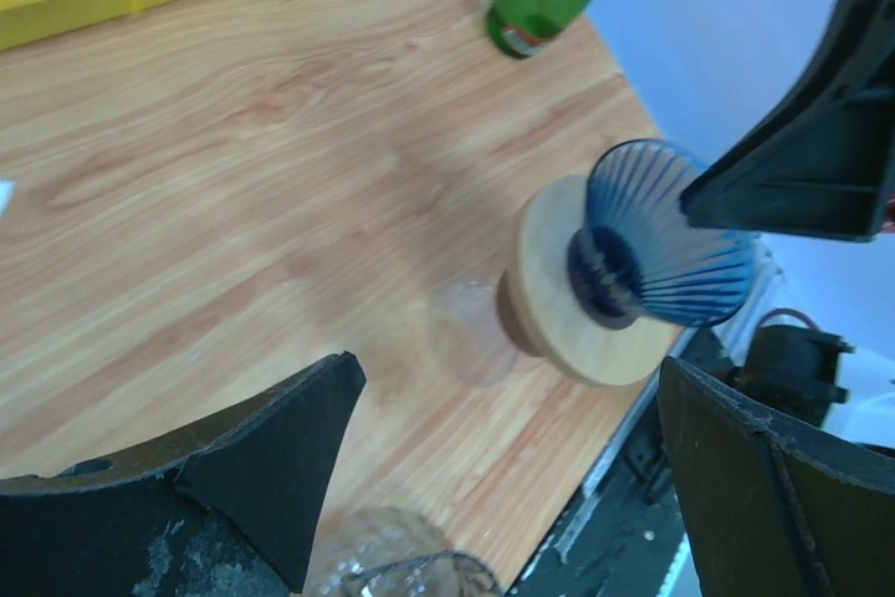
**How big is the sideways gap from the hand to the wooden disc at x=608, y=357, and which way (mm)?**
right by 55 mm

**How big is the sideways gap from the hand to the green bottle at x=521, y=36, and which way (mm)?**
right by 13 mm

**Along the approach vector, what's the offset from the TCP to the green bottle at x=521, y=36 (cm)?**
41.8 cm

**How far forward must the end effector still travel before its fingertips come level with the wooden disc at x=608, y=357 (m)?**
0.076 m

